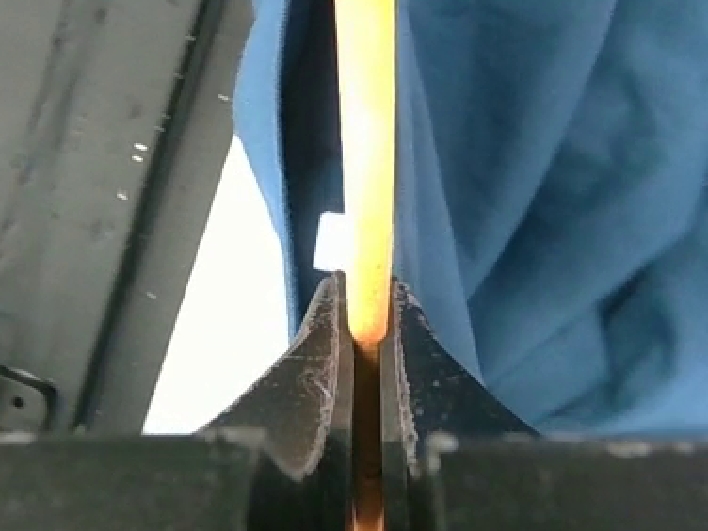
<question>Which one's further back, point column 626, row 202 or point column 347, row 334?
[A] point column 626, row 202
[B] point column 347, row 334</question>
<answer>[A]</answer>
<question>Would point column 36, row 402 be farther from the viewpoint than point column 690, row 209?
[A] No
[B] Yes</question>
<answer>[B]</answer>
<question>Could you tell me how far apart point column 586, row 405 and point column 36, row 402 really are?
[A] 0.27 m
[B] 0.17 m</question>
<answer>[A]</answer>
